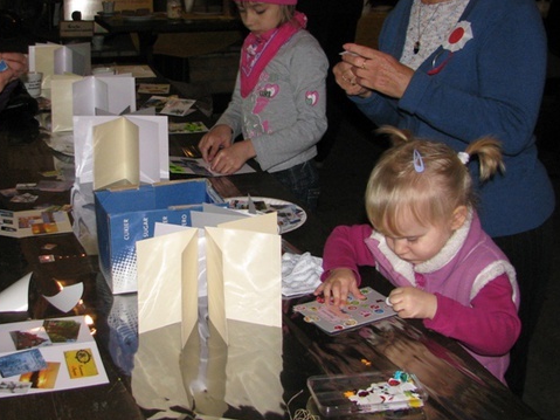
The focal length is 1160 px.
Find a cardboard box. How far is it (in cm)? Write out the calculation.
Position in the image: (140, 221)
Opposite edges: (99, 259), (204, 179)
Apparent span = sqrt((204 - 99)^2 + (259 - 179)^2) = 132 px
Real span: about 23.2 cm
Depth = focal length * real span / apparent span = 1160 * 23.2 / 132 = 203.9 cm
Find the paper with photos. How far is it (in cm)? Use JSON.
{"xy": [45, 356], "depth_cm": 184.0}
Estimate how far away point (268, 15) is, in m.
2.87
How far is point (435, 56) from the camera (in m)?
2.32
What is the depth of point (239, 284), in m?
1.92
